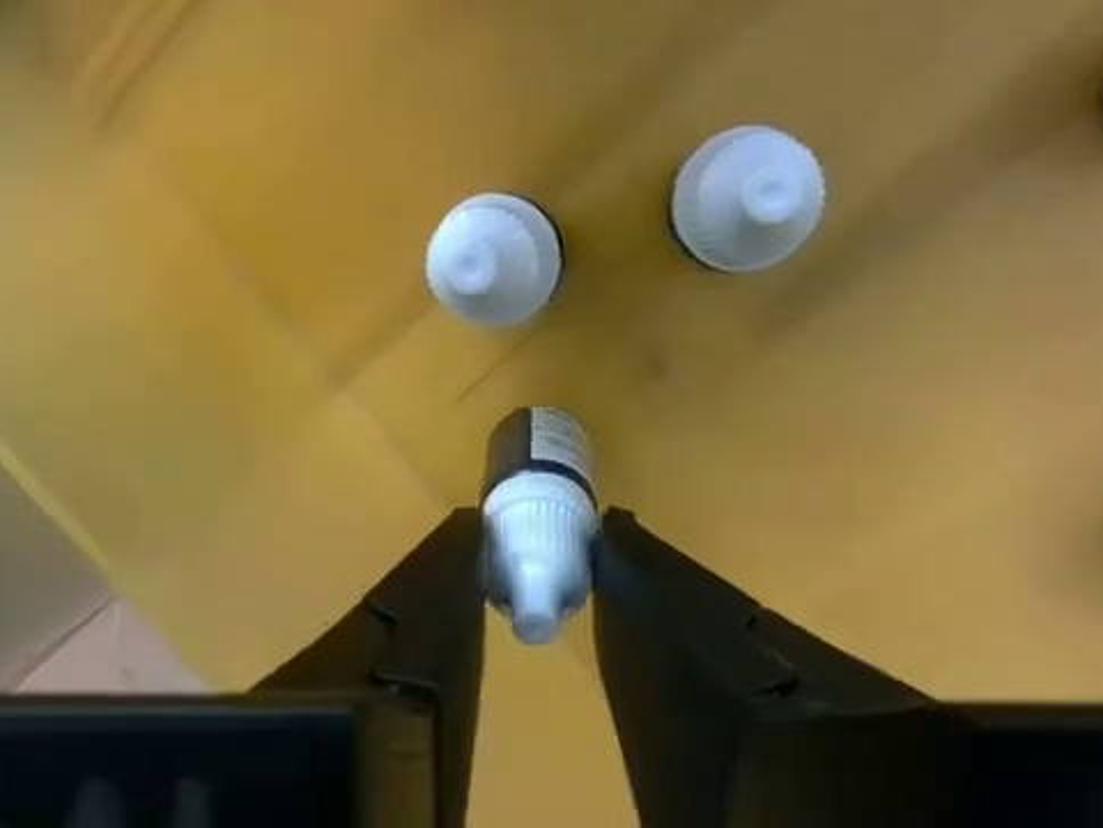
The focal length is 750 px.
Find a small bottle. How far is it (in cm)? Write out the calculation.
Location: (538, 502)
Opposite edges: (486, 525), (596, 525)
Apparent size = 596 - 486 = 110 px
Physical size ≈ 1.5 cm
Distance = focal length × physical size / apparent size = 750 × 1.5 / 110 = 10.2 cm
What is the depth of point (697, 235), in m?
0.089
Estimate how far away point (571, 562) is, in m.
0.096
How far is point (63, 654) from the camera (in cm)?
16.6
